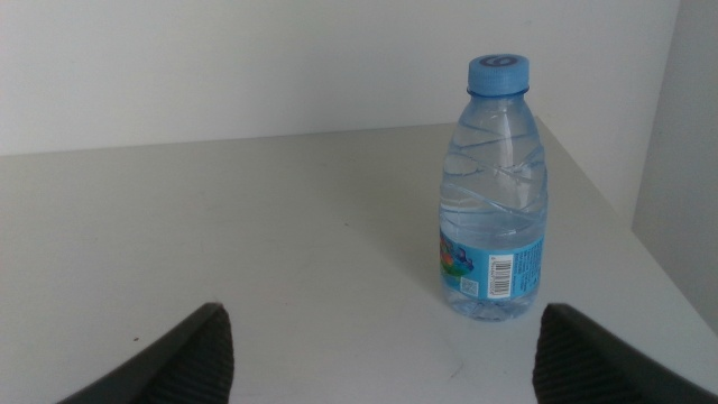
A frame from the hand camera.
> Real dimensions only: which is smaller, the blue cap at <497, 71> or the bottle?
the blue cap
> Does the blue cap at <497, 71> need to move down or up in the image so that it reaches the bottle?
down
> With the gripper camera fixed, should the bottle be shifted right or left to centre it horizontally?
left
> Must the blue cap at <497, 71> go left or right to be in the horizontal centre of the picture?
left
